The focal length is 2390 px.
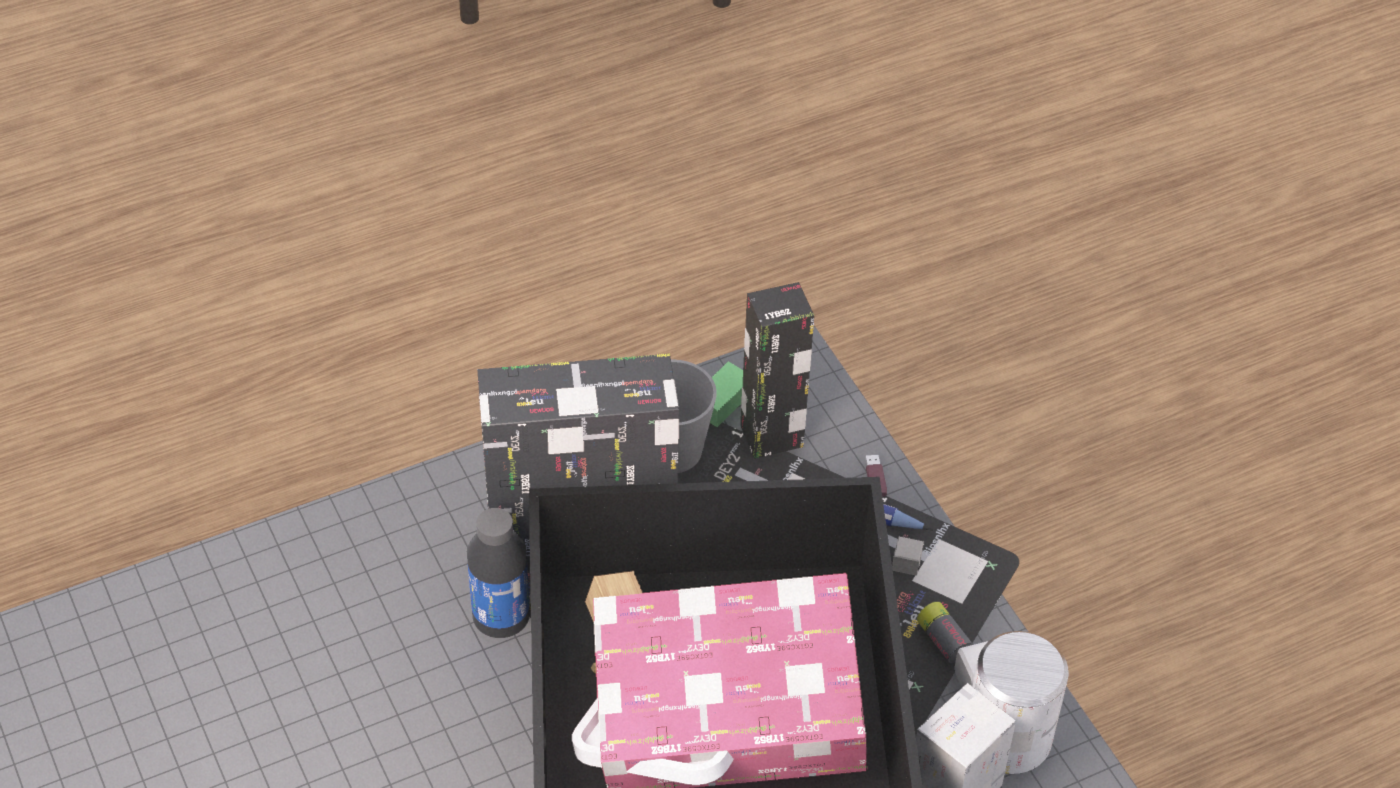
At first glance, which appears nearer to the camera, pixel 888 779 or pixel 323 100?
pixel 888 779

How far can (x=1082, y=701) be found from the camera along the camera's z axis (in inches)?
110.70

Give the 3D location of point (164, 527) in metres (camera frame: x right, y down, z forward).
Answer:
(-0.660, 0.165, 2.951)

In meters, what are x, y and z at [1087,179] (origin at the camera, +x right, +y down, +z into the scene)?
(0.548, -0.303, 3.383)

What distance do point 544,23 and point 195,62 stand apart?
0.516 metres

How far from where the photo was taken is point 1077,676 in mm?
2835

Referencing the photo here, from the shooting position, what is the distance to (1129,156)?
3.416 m

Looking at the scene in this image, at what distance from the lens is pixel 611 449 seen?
2.012 meters

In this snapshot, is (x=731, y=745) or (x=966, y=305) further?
(x=966, y=305)

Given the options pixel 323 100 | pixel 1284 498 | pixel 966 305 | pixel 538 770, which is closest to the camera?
pixel 538 770

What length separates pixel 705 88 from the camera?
349.1cm

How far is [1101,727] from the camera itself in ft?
9.150

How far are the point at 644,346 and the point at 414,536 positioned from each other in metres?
1.044

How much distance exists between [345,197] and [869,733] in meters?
1.560

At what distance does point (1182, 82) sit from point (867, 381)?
767 mm

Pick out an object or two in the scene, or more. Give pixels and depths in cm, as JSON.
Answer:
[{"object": "cube", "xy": [907, 556], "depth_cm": 211.8}]

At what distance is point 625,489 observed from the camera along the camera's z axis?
6.683 ft

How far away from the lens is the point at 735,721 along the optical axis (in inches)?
74.69
